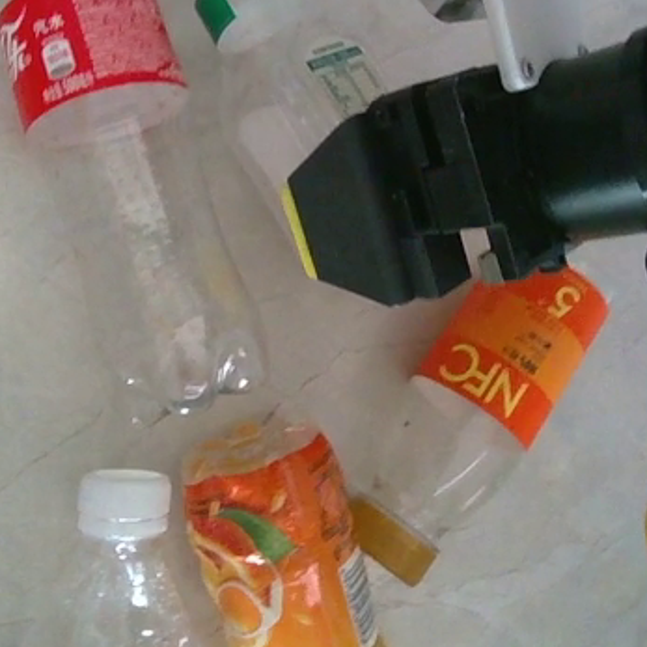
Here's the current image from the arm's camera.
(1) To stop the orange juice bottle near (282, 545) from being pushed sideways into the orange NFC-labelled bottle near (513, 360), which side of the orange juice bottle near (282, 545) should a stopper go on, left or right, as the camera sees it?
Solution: right
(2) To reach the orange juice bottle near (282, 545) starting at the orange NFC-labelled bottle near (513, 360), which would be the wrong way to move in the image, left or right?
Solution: right
